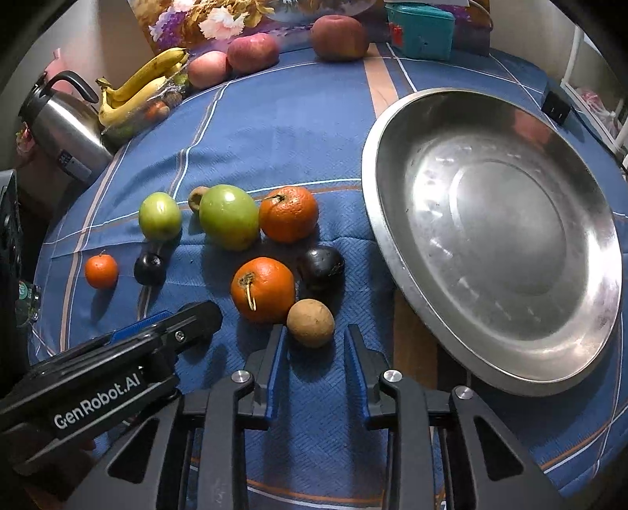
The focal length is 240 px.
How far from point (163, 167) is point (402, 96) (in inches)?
10.30

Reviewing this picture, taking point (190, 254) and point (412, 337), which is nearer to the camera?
point (412, 337)

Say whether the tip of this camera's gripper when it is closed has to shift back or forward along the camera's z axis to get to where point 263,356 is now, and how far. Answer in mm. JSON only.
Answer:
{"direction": "back", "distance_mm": 35}

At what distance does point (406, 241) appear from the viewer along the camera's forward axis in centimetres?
12.4

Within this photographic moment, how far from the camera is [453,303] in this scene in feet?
0.386

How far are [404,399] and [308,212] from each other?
0.105 m

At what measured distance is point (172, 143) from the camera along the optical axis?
0.234 m

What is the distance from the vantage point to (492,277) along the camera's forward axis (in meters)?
0.118

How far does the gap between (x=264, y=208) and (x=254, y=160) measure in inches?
3.04

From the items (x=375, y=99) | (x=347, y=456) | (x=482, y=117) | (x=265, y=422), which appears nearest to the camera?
(x=265, y=422)

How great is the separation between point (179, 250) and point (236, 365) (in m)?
0.103

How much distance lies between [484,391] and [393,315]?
7.5 cm

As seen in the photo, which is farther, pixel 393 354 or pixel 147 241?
pixel 147 241

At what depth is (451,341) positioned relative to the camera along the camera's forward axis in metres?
0.086

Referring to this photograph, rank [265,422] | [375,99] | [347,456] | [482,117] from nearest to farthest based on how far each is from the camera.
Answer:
[265,422] → [347,456] → [482,117] → [375,99]

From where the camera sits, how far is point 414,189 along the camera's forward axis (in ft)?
0.475

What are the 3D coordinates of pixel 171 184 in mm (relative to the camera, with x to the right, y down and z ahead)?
(-144, -87, 204)

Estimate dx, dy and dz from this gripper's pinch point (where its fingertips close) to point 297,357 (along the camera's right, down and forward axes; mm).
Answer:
(-10, 13, 0)

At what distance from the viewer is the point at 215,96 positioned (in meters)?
0.249

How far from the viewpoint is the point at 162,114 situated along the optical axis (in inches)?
10.24

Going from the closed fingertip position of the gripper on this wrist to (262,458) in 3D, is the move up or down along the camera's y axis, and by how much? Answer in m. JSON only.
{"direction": "down", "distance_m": 0.079}

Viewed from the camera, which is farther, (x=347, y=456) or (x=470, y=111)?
(x=470, y=111)

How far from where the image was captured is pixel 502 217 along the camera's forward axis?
0.416ft

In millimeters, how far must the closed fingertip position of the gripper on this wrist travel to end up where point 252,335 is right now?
39

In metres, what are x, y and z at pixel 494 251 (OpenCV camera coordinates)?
(0.117, -0.012, 0.122)

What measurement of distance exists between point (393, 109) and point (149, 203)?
0.646ft

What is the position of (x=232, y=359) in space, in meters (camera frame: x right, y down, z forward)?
(-0.050, 0.056, 0.137)
